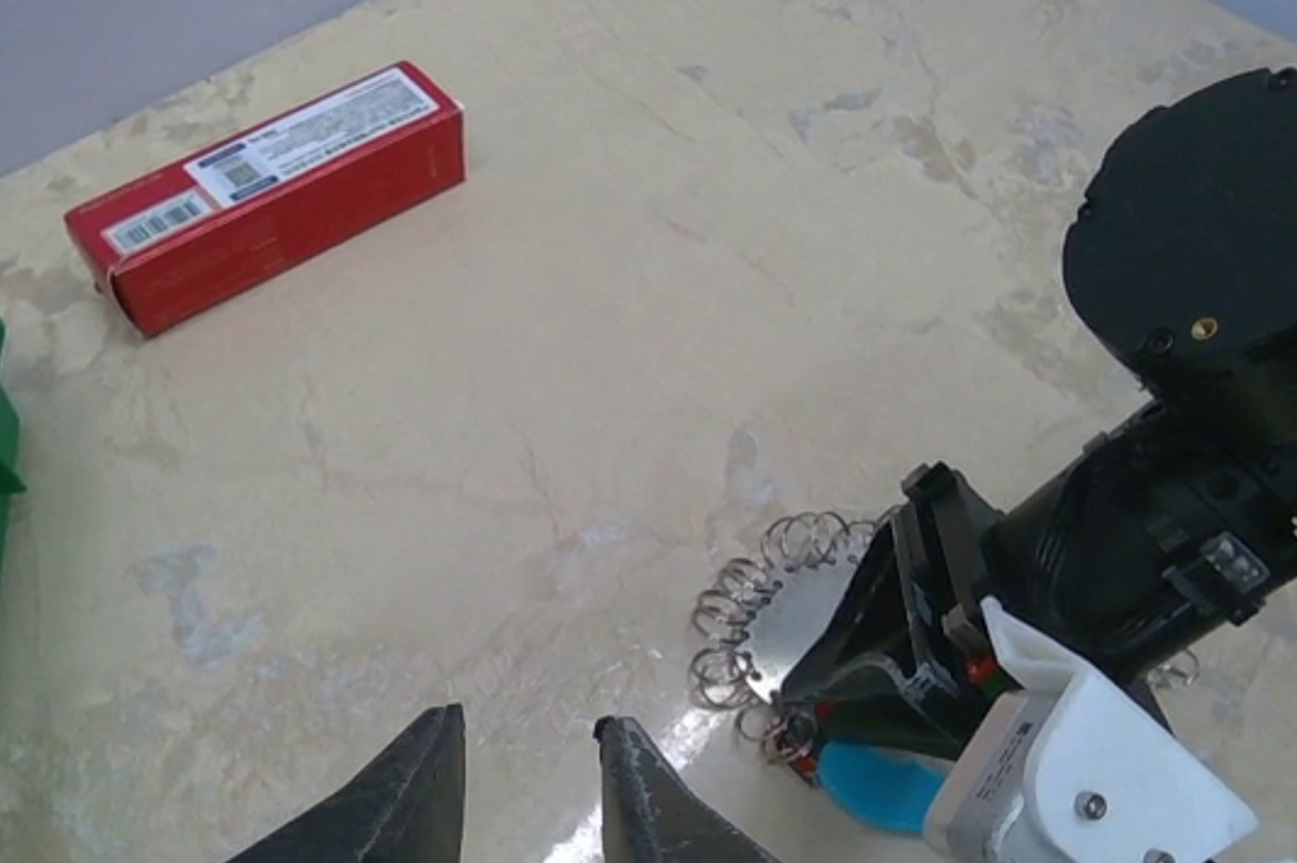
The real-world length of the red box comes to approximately 7.4 inches.
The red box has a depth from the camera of 16.6 inches.
